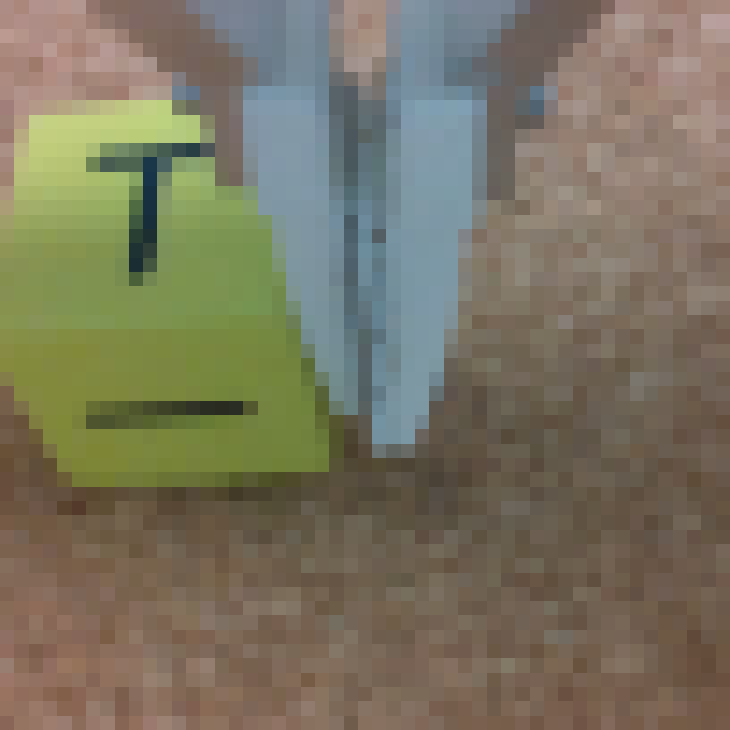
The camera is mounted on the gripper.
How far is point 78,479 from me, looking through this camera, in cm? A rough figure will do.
around 19 centimetres

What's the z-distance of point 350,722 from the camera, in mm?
around 174 millimetres

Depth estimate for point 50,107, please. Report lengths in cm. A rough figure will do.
around 24 centimetres

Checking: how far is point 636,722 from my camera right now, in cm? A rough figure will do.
around 17 centimetres

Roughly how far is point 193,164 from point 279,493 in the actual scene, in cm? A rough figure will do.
around 4 centimetres

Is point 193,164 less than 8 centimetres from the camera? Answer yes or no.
no

